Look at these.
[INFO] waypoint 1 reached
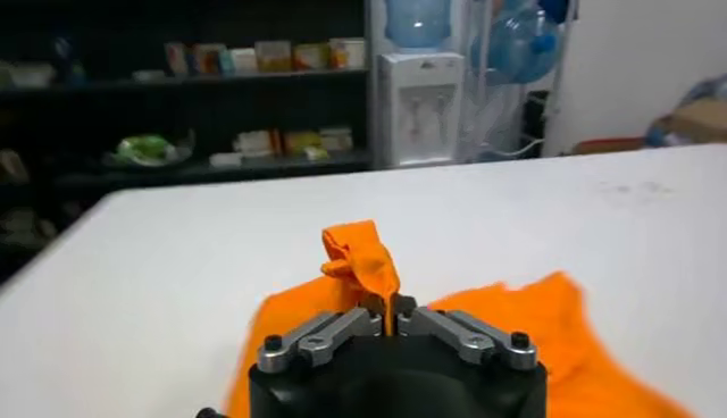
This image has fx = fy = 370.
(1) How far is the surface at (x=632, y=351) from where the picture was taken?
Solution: Roughly 0.33 m
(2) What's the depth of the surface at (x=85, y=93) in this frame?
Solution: Roughly 1.64 m
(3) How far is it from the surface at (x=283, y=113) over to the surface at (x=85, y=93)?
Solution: Roughly 0.86 m
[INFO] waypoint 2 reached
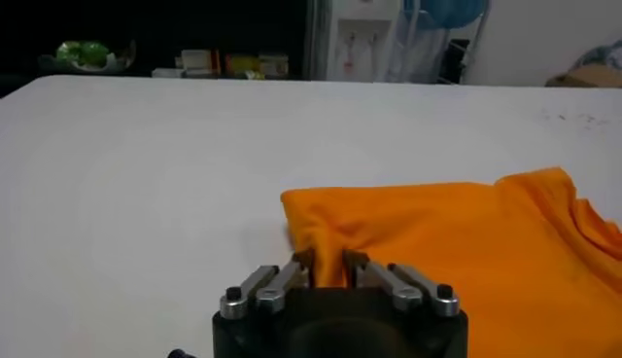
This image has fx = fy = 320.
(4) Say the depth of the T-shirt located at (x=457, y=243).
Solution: Roughly 0.27 m
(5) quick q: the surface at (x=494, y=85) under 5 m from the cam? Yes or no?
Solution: Yes
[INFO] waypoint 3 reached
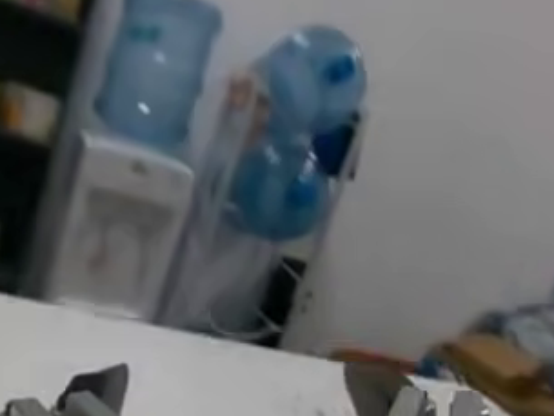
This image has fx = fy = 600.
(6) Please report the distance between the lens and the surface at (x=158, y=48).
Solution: Roughly 1.51 m
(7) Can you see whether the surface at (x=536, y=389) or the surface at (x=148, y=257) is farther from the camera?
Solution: The surface at (x=536, y=389)
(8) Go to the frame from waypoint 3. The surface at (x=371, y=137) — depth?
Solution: Roughly 2.15 m
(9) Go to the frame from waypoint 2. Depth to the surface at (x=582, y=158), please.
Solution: Roughly 0.42 m
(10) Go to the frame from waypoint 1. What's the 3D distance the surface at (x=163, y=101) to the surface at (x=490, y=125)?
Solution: Roughly 1.61 m
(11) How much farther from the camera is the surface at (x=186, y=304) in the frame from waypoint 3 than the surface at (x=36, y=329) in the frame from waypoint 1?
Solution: 1.60 m
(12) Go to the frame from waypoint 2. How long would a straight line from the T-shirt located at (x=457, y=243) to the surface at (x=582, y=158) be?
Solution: Roughly 0.29 m
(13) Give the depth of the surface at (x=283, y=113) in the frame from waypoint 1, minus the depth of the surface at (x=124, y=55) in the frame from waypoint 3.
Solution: 0.28 m
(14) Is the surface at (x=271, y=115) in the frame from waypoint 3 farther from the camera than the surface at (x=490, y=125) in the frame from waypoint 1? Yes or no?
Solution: No
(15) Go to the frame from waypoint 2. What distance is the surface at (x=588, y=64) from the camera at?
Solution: Roughly 1.95 m
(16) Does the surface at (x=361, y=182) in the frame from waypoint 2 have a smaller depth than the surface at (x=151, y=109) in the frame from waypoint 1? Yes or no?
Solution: Yes
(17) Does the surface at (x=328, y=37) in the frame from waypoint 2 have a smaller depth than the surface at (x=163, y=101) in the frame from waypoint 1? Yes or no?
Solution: Yes
